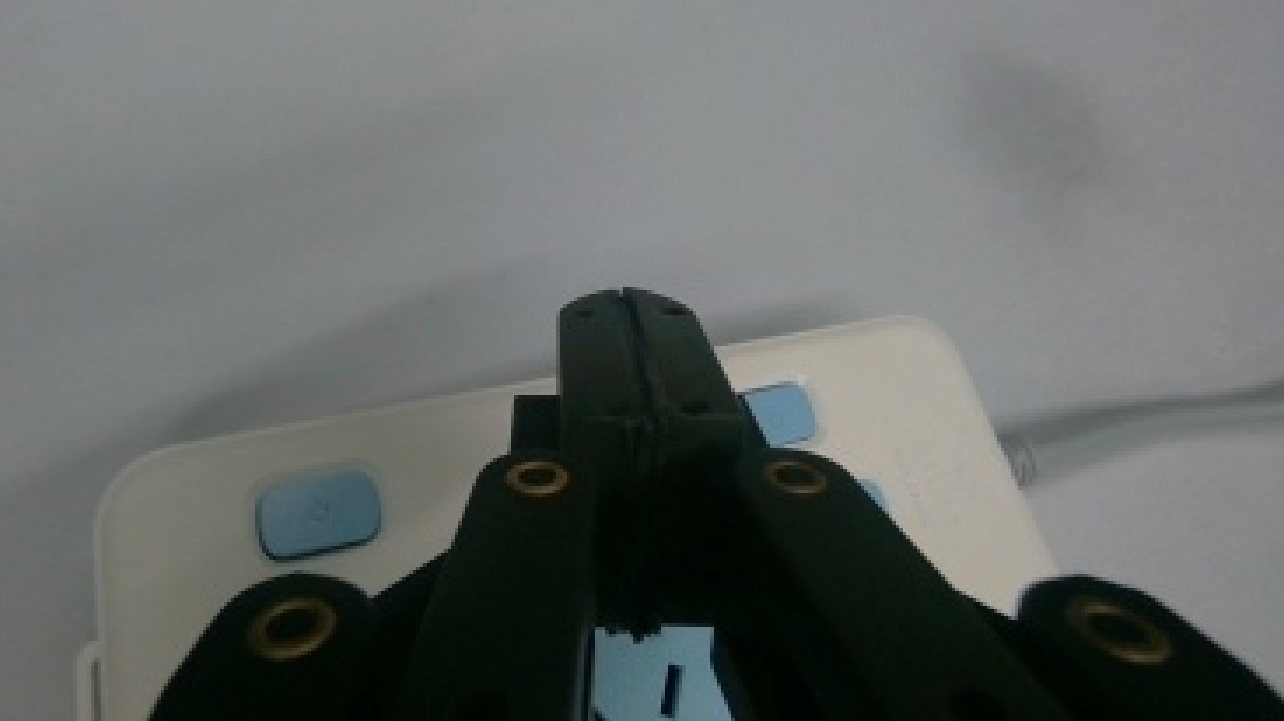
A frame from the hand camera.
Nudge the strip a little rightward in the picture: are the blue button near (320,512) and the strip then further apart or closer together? Further apart
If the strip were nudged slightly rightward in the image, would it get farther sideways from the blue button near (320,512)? Yes
